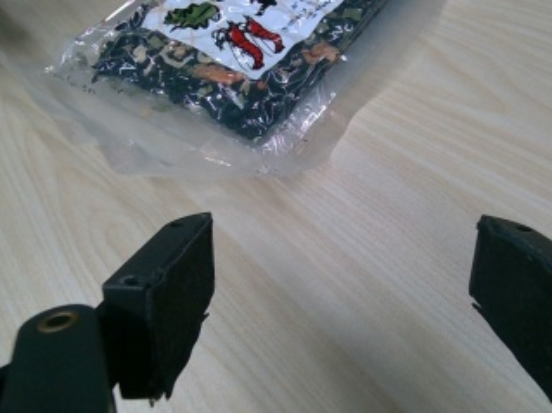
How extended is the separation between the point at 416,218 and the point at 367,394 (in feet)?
0.228

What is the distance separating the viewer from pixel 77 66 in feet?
0.815

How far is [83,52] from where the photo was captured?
256mm

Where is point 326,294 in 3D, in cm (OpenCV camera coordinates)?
(1.9, 3.4, 14.2)

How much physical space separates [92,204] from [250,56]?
0.108 m

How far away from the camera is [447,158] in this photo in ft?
0.529

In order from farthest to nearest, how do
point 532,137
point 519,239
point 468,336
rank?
point 532,137, point 468,336, point 519,239

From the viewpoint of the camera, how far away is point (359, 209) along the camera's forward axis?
0.157 meters

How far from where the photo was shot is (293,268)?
0.149 metres

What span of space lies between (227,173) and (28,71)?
17.2 cm

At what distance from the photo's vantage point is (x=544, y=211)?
140 millimetres

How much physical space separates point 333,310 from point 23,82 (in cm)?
24.3

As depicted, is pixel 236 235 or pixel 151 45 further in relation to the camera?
pixel 151 45

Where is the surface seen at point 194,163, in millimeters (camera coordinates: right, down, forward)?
(-39, -21, 188)

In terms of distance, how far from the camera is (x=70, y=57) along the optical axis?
25.5 centimetres

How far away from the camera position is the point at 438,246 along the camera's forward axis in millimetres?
142

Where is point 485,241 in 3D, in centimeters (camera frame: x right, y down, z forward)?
(5.1, 0.8, 8.7)

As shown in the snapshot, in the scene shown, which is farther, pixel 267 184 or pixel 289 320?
pixel 267 184

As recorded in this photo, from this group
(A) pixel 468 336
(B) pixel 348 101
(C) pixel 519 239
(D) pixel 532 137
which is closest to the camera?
(C) pixel 519 239

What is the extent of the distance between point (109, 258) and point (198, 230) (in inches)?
3.89

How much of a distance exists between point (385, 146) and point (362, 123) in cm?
1.8

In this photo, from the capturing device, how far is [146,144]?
0.201 meters

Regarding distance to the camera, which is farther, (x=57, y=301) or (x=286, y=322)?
(x=57, y=301)
